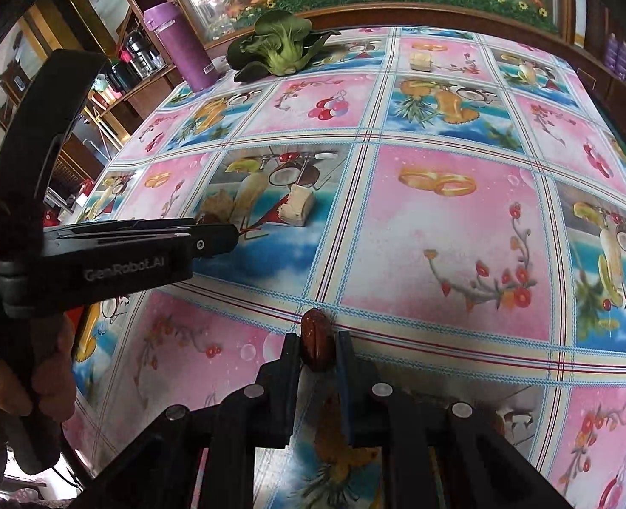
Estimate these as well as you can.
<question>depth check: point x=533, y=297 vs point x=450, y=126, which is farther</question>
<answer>point x=450, y=126</answer>
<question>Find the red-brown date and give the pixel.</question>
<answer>x=316, y=344</answer>
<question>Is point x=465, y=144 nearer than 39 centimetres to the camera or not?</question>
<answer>yes</answer>
